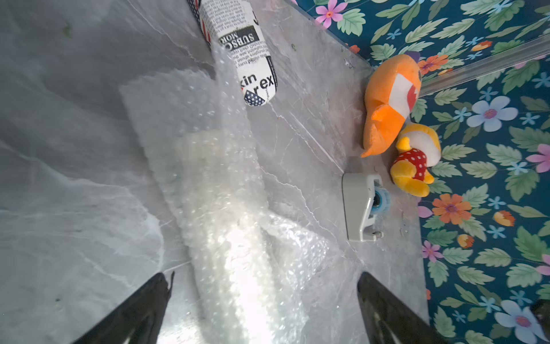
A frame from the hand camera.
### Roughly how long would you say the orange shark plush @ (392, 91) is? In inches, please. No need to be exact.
Around 8 in, longest side.

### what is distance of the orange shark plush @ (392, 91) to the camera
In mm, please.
Looks like 371 mm.

